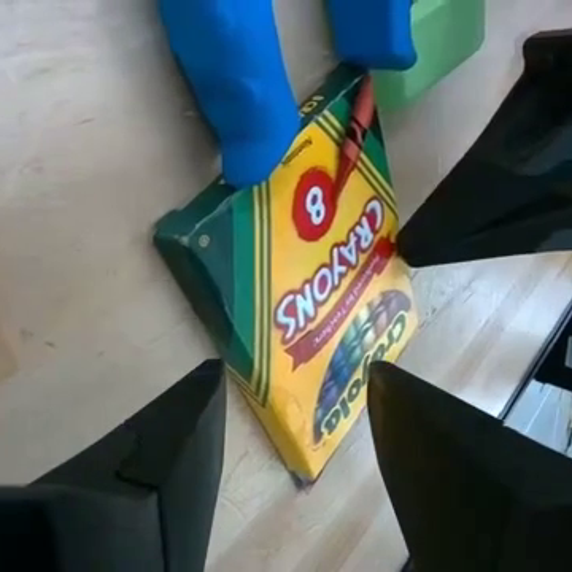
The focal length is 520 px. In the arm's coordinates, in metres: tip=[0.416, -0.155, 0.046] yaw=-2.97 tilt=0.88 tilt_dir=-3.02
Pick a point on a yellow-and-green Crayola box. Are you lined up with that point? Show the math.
Yellow-and-green Crayola box: at (275, 248)
Going straight down, the gripper lands at: (233, 353)
Error right in the image ~ 0.014 m
Error up in the image ~ 0.023 m
Image right, in the arm's axes = (cos(yaw), sin(yaw)) = (cos(-2.97), sin(-2.97)) = (-0.985, -0.171)
Image up, in the arm's axes = (-sin(yaw), cos(yaw)) = (0.171, -0.985)
Move = error right * image right + error up * image up = 0.014 * (-0.985, -0.171) + 0.023 * (0.171, -0.985) = (-0.010, -0.025) m
Target = tip + move = (0.416, -0.155) + (-0.010, -0.025) = (0.406, -0.180) m
Length of the move = sqrt((-0.010)**2 + (-0.025)**2) = 0.027 m
Lined up (within 0.02 m)? 0.027 >= 0.02, so no
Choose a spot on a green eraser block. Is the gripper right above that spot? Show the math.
Green eraser block: at (453, 40)
Going straight down, the gripper lands at: (233, 353)
Error right in the image ~ 0.098 m
Error up in the image ~ 0.071 m
Image right, in the arm's axes = (cos(yaw), sin(yaw)) = (cos(-2.97), sin(-2.97)) = (-0.985, -0.171)
Image up, in the arm's axes = (-sin(yaw), cos(yaw)) = (0.171, -0.985)
Move = error right * image right + error up * image up = 0.098 * (-0.985, -0.171) + 0.071 * (0.171, -0.985) = (-0.084, -0.087) m
Target = tip + move = (0.416, -0.155) + (-0.084, -0.087) = (0.332, -0.242) m
Length of the move = sqrt((-0.084)**2 + (-0.087)**2) = 0.121 m
Lined up (within 0.02 m)? 0.121 >= 0.02, so no
